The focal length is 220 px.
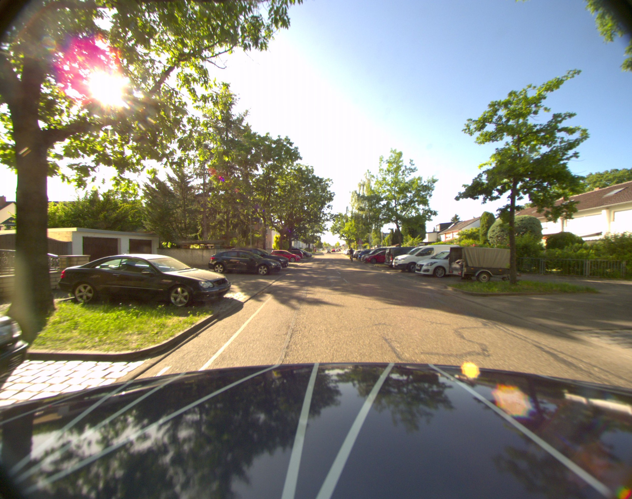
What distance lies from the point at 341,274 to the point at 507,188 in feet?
29.1

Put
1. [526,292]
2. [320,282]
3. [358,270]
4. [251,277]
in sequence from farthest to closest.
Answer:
[358,270], [251,277], [320,282], [526,292]

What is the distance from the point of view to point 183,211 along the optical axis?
19910 millimetres

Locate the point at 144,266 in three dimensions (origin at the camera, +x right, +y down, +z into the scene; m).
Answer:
(-4.86, 0.40, 6.25)

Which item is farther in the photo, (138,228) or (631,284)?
(138,228)

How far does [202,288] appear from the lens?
6171mm

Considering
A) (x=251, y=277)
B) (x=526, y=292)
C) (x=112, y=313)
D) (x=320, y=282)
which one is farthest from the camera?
(x=251, y=277)

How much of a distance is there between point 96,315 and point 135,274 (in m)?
1.31

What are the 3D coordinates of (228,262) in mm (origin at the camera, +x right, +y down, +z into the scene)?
(-5363, 634, 13459)

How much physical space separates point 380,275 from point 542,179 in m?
8.43

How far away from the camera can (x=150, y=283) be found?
5.97m

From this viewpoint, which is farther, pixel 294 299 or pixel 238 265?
pixel 238 265

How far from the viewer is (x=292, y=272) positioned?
1710 centimetres

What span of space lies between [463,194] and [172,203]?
2017cm

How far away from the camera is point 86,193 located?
5023mm

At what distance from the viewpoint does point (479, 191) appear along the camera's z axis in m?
8.43

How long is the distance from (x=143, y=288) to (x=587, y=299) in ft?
42.7

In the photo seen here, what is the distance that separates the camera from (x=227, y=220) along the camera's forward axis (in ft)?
78.3

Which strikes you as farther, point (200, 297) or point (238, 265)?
point (238, 265)

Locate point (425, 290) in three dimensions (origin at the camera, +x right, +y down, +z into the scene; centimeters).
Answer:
(447, 158, 918)

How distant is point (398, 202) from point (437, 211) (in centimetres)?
343

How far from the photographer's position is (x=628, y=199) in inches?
740

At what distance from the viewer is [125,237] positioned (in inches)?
620
